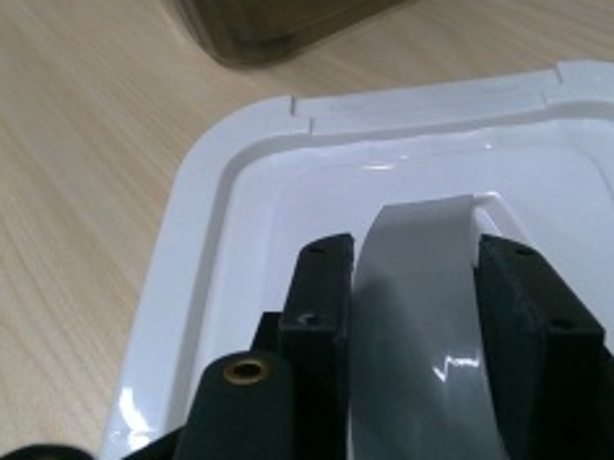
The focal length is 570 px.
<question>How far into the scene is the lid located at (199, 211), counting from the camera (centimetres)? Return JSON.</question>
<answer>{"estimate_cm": 18.0}</answer>
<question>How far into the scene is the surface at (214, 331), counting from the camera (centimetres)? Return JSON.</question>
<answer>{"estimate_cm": 16.2}</answer>
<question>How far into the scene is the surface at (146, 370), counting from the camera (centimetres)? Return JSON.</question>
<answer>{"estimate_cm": 14.9}</answer>
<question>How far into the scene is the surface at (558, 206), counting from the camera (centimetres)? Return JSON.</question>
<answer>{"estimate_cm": 16.7}</answer>
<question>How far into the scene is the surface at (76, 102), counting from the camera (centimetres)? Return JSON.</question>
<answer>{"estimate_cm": 24.6}</answer>
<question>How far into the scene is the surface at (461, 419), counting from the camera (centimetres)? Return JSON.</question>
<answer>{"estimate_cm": 7.7}</answer>
